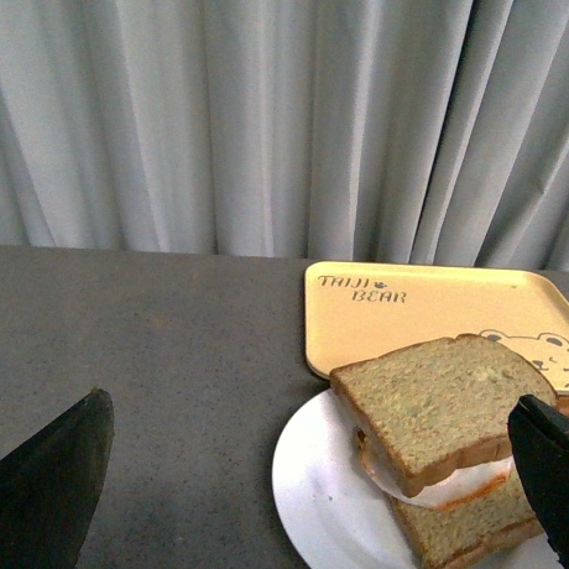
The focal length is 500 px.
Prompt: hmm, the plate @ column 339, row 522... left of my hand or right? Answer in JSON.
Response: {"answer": "right"}

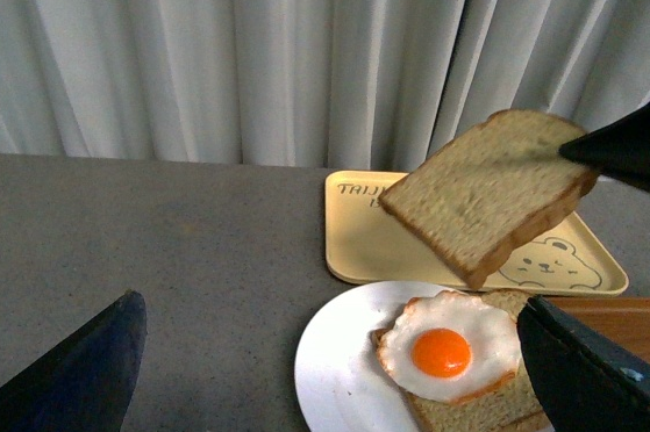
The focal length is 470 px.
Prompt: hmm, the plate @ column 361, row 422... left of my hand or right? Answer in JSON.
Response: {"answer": "right"}

